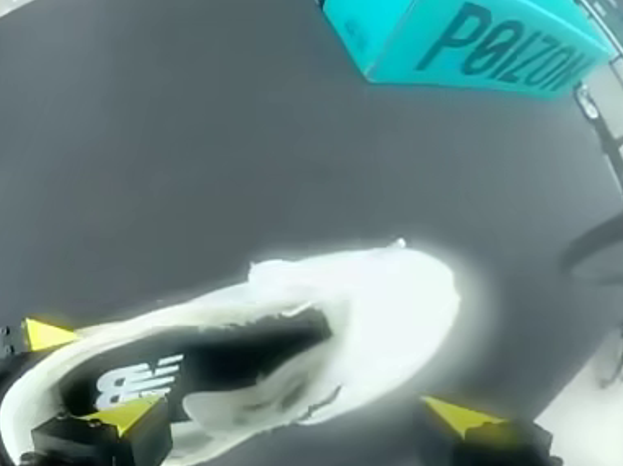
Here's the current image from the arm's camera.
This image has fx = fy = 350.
In terms of distance to the camera, between the surface at (x=85, y=95) and the surface at (x=209, y=8) the larger belongs to the surface at (x=209, y=8).
From the surface at (x=512, y=165) to the surface at (x=155, y=211) it is 38.5cm.
The distance from the camera to the surface at (x=512, y=165) comes out to 36.2cm.
The surface at (x=472, y=162) lies at roughly 34.0cm from the camera.
The camera sees the surface at (x=155, y=211) at a depth of 24.0cm.
A straight line from the surface at (x=472, y=162) to the surface at (x=167, y=440) would be 36.4cm long.
Relative to the camera, the surface at (x=366, y=175) sits at a depth of 29.5cm.
